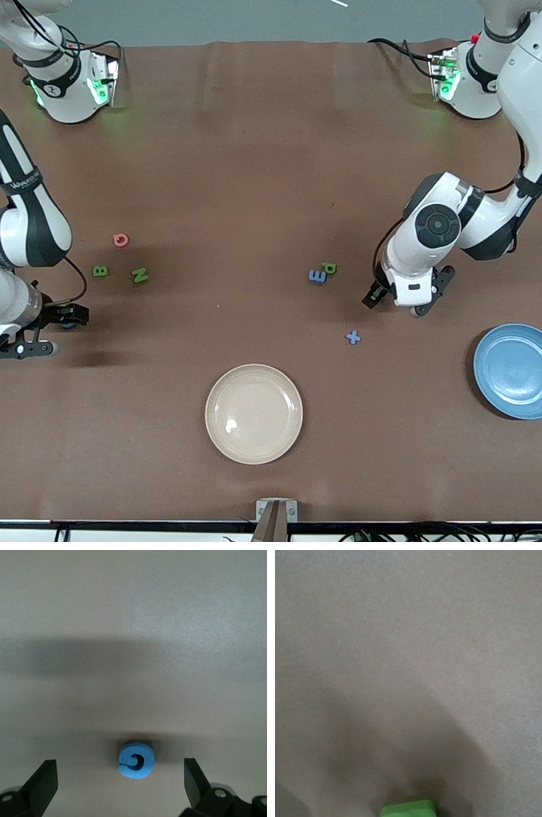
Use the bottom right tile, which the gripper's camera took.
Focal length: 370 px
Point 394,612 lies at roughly 13.9 cm from the camera.
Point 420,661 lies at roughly 14.2 cm from the camera.
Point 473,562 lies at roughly 13.6 cm from the camera.
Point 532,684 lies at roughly 14.2 cm from the camera.
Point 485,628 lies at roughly 14.0 cm from the camera.
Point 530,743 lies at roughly 14.6 cm from the camera.
